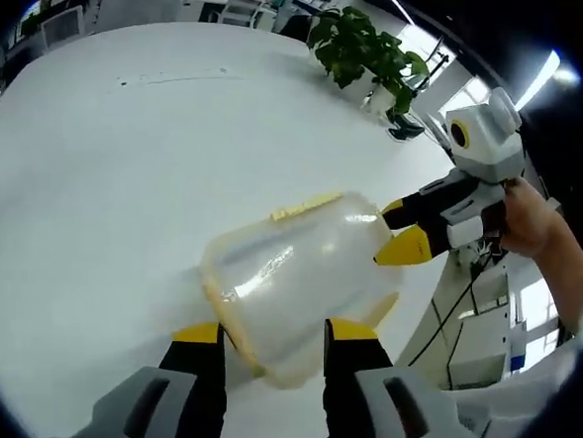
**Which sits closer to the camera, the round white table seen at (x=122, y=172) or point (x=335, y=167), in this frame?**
the round white table seen at (x=122, y=172)

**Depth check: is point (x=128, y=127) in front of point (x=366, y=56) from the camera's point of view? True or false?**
true

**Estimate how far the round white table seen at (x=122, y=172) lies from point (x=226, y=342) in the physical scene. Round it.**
20 cm

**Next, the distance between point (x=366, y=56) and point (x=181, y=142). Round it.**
52 cm

